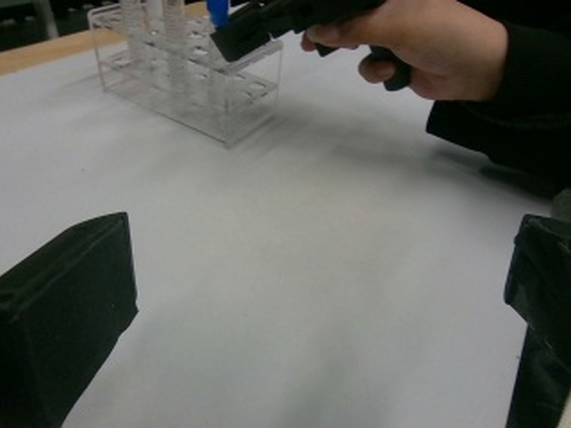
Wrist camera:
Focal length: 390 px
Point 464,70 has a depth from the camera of 11.3 in.
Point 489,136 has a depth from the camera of 12.8 in.
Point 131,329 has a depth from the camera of 8.3 in.
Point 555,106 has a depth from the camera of 11.6 in.
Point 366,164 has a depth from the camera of 13.6 in.
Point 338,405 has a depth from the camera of 7.6 in.
